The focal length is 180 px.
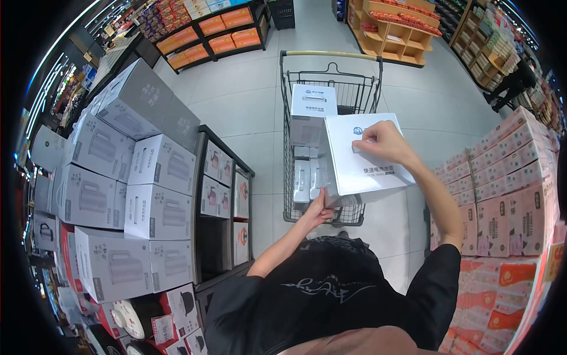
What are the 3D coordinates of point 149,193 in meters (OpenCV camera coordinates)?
(-0.484, 0.048, 0.463)

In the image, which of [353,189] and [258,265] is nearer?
[353,189]

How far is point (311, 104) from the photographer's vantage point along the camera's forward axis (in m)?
0.704

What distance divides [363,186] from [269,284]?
0.262 meters

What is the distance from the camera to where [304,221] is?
21.17 inches

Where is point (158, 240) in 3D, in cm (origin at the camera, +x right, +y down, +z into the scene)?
(-47.1, 21.2, 47.5)

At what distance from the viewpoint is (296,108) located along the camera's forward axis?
0.705m

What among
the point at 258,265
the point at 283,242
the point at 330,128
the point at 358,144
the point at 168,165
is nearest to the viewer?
the point at 358,144

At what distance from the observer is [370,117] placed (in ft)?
1.294

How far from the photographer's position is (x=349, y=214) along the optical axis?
1.008m

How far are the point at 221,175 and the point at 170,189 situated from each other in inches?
17.15

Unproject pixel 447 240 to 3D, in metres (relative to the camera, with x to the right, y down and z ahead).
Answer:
(0.319, 0.129, 0.263)

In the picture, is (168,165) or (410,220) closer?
(168,165)

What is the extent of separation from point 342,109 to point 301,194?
50.0 centimetres

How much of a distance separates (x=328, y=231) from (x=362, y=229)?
35.0cm

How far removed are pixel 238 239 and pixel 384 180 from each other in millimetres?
1100

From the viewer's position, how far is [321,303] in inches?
8.90

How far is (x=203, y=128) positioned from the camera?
0.835m

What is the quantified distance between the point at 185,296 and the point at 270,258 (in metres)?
0.474

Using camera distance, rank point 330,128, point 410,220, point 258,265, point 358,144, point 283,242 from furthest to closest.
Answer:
point 410,220 → point 283,242 → point 258,265 → point 330,128 → point 358,144

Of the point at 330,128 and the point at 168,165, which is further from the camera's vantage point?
the point at 168,165

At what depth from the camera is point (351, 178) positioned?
35.9 centimetres

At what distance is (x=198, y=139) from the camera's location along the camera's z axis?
80.1 centimetres
